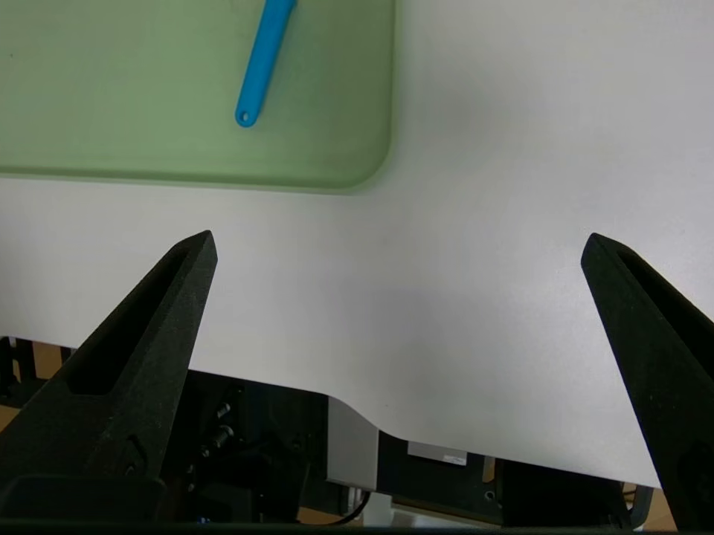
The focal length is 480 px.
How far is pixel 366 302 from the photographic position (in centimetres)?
31.4

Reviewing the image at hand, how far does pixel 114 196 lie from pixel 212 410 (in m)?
0.233

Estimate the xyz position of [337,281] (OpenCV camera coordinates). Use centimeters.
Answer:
(-1.3, 0.9, 31.6)

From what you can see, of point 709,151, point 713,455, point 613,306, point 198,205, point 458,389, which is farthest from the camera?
point 198,205

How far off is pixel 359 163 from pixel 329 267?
0.070 metres

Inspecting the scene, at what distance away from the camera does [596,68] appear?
247mm

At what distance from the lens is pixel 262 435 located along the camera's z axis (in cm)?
51.5

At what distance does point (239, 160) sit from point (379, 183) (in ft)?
0.312

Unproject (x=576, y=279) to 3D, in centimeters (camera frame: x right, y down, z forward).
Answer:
(12.4, 0.7, 27.3)

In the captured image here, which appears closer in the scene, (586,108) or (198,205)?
(586,108)

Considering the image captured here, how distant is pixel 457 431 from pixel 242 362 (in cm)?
15.9

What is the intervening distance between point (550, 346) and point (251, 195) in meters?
0.211

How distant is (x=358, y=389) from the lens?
1.085 feet

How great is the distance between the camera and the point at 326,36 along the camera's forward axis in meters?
0.282

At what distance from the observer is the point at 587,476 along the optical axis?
0.309 m

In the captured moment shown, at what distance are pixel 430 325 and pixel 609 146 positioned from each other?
0.142 m

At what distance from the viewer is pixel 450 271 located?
11.55 inches

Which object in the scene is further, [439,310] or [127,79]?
[127,79]

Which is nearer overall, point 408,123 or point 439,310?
point 408,123

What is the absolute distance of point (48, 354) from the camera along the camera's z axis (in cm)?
58.1

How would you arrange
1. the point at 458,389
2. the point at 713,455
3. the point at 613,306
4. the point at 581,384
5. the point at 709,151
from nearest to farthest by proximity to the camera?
the point at 713,455 → the point at 613,306 → the point at 709,151 → the point at 581,384 → the point at 458,389

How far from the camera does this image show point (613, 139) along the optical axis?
0.827 feet

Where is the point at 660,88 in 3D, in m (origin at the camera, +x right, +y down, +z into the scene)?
(0.152, -0.090, 0.241)
